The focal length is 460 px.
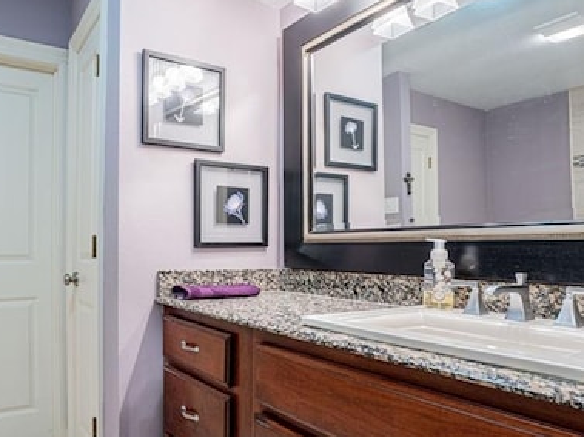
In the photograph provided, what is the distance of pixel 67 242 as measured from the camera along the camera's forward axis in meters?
2.24

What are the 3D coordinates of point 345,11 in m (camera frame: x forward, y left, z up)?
(1.73, -0.19, 0.74)

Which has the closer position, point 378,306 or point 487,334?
point 487,334

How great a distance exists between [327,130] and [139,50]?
2.47ft

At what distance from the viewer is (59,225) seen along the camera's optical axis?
2282 mm

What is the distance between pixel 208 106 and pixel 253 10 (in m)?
0.49

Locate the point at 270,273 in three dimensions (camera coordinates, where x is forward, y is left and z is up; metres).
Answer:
(1.92, 0.10, -0.23)

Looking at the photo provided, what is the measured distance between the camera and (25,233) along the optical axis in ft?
7.26

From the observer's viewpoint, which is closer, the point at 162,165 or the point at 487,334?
the point at 487,334

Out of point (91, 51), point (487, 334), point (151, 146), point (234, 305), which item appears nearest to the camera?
point (487, 334)

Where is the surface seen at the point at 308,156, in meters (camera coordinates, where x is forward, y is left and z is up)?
(1.87, -0.06, 0.24)

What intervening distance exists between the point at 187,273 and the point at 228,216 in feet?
0.93

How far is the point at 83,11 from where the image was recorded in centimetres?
207

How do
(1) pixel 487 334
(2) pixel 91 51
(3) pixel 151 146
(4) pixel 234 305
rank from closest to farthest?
(1) pixel 487 334, (4) pixel 234 305, (3) pixel 151 146, (2) pixel 91 51

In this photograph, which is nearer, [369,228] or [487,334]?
[487,334]

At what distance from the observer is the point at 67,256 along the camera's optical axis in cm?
225

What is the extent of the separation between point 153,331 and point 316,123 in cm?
101

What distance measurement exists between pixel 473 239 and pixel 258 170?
3.01 feet

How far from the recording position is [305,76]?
189cm

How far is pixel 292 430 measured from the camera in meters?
1.03

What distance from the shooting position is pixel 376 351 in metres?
0.82

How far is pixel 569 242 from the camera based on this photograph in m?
1.14

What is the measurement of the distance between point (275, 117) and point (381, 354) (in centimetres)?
139
